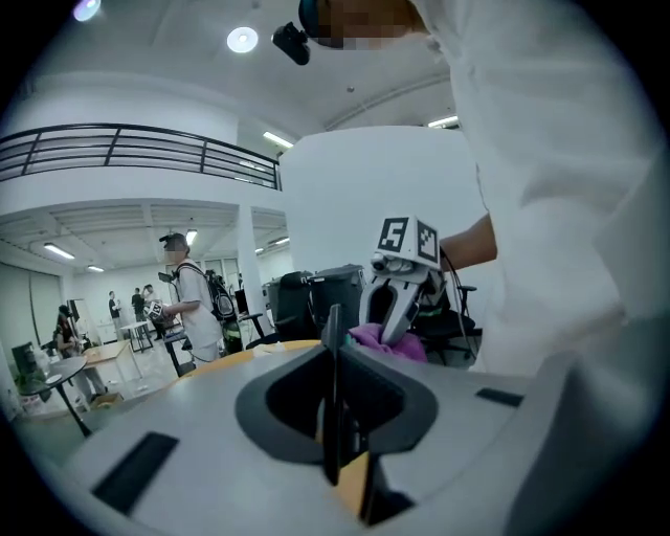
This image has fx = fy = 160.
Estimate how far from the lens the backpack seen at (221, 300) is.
Approx. 107.8 centimetres

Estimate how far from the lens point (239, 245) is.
Approx. 230.8 centimetres

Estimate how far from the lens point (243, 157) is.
Approx. 245.0 centimetres

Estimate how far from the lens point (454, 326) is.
Approx. 111.2 centimetres

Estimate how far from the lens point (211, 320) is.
Approx. 96.1 centimetres

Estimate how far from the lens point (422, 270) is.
Approx. 19.9 centimetres

